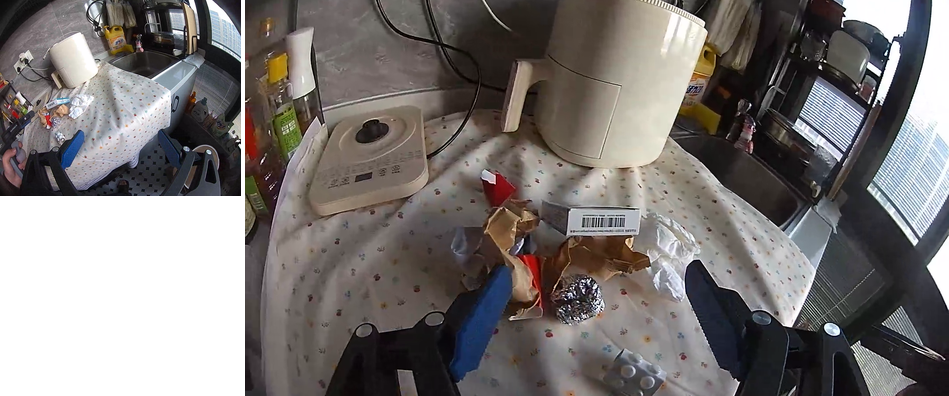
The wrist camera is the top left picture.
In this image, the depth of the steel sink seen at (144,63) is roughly 61.4 centimetres.
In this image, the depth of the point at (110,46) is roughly 59.2 centimetres.
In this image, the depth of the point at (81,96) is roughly 32.6 centimetres.
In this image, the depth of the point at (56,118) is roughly 28.9 centimetres.
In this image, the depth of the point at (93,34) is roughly 51.6 centimetres.
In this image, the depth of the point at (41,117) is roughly 26.6 centimetres.
